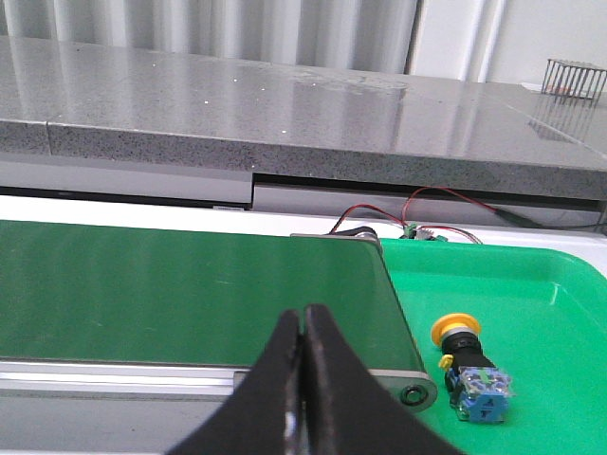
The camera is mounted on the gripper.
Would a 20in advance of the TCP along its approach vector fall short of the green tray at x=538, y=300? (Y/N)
N
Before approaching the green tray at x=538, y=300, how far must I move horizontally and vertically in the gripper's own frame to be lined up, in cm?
right by 22.5cm; down by 16.5cm
